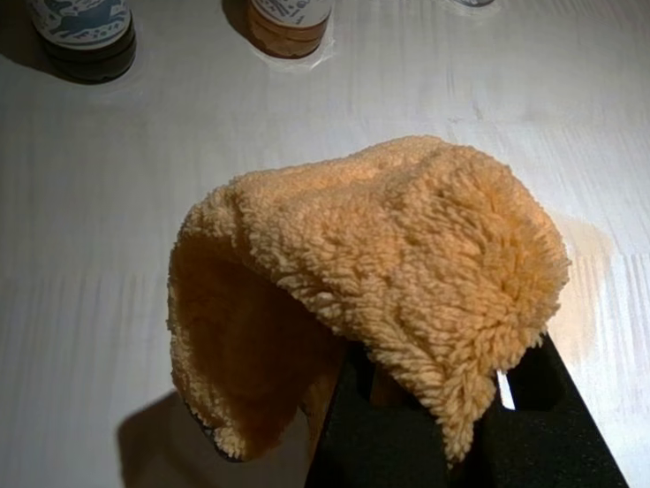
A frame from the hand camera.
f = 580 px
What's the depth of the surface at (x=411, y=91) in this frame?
19.5 in from the camera.
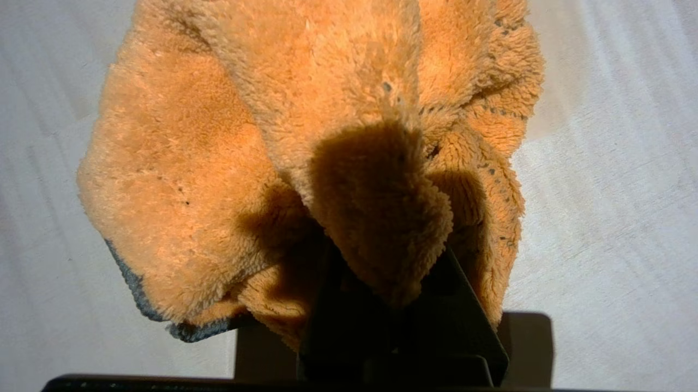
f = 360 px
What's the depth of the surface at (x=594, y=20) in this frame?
6.0 in from the camera.
